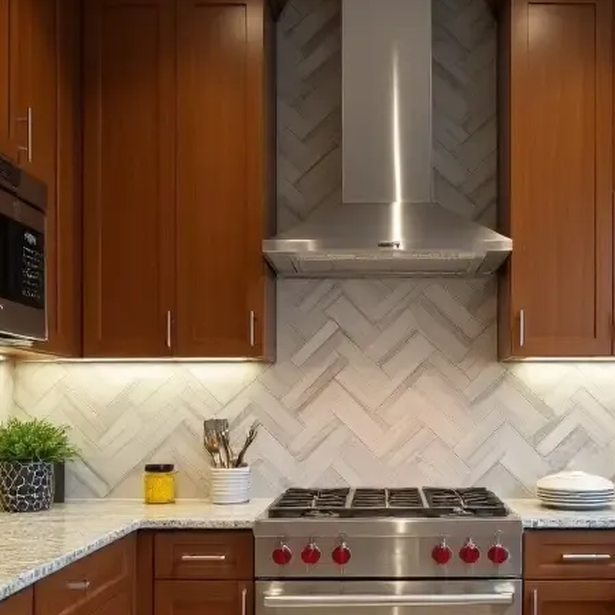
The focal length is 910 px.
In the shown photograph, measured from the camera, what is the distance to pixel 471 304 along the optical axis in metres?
3.39

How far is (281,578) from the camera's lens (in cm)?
265

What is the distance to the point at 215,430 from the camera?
3205mm

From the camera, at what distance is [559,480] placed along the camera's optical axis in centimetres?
287

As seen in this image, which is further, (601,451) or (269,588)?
(601,451)

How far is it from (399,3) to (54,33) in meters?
1.14

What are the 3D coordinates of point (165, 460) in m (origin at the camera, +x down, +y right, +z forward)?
(0.57, -0.52, 3.37)

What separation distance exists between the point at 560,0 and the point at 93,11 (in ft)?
5.13

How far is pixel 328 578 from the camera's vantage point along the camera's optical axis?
262cm

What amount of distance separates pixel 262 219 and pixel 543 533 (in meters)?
1.39

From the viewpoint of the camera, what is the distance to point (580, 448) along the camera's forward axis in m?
3.27

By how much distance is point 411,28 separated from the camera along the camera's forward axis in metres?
3.26

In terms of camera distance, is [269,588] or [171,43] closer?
[269,588]

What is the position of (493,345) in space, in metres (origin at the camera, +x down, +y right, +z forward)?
(0.15, 0.70, 3.36)

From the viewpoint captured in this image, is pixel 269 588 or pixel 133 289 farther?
pixel 133 289

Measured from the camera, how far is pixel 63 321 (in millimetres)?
3020

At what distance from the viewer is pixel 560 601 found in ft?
8.51

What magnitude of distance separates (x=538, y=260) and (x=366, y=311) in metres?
0.70

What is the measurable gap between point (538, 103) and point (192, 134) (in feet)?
3.84

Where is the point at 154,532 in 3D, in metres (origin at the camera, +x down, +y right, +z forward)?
(0.69, -0.46, 2.75)

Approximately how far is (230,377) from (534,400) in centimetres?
114
